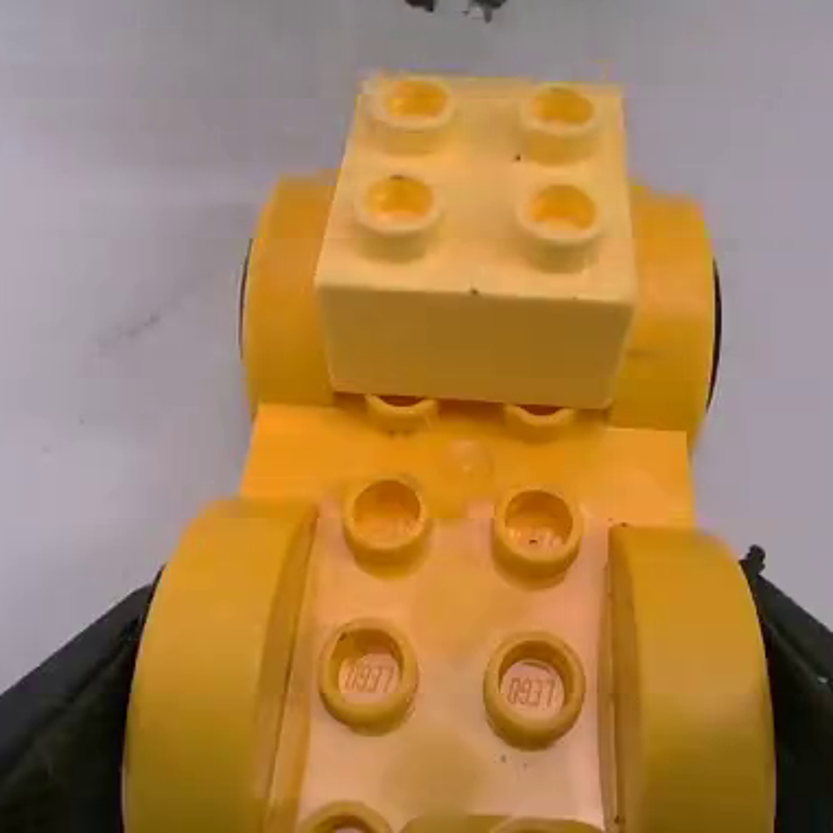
the pale yellow four-stud block at (477, 348) span across (m): 0.032
